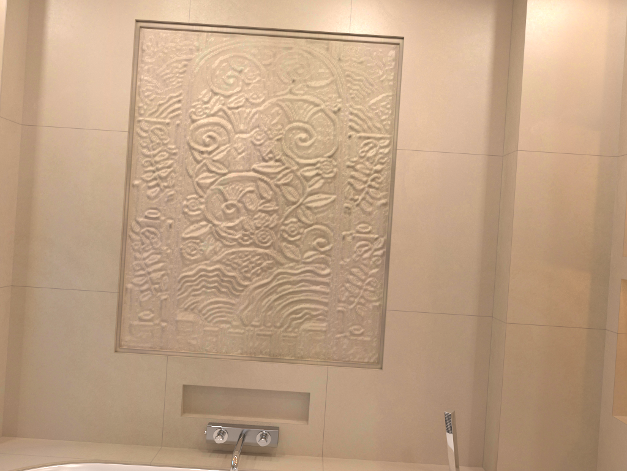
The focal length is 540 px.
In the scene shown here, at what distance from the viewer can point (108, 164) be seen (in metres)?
2.16

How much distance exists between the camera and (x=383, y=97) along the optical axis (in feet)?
7.16

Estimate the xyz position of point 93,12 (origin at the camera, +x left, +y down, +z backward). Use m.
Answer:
(0.87, -0.88, -2.16)

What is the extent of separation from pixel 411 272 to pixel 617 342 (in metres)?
0.76

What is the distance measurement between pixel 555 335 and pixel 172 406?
1496 mm

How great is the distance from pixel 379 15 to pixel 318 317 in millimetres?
1227

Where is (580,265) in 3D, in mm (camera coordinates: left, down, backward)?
(-989, 110, -2009)

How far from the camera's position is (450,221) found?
7.08ft

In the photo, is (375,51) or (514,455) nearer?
(514,455)

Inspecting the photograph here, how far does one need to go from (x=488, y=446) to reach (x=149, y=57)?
80.2 inches

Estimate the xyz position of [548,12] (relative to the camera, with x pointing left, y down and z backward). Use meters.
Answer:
(-0.87, -0.82, -2.01)

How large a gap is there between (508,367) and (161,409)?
1.35 metres

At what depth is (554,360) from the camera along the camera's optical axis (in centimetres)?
201

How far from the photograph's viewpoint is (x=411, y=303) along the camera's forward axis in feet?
7.08

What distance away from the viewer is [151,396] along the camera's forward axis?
2.16m

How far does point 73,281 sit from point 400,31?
1.63 m

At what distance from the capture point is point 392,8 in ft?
7.08

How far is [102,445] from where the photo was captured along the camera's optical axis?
7.00ft

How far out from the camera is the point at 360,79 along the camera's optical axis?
218 cm

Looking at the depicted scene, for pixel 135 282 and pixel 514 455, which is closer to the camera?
pixel 514 455
